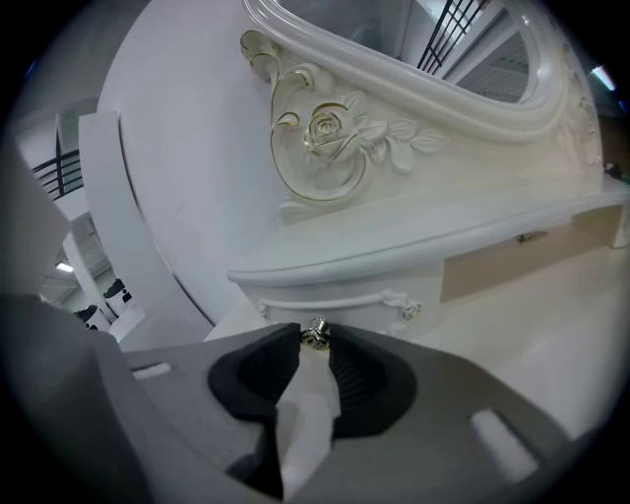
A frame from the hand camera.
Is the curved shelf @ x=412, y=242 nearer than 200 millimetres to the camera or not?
yes
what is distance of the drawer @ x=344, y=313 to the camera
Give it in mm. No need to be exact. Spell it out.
one hundred six millimetres
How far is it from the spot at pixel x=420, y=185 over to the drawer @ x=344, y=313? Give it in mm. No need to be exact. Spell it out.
one hundred seventy millimetres
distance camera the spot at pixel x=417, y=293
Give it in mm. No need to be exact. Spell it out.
one hundred one millimetres
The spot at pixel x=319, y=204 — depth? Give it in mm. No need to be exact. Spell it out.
one hundred ninety-seven millimetres
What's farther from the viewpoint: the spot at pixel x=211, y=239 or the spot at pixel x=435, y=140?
the spot at pixel x=211, y=239
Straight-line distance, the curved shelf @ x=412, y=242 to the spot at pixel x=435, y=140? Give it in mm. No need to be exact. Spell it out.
one hundred fifty-nine millimetres
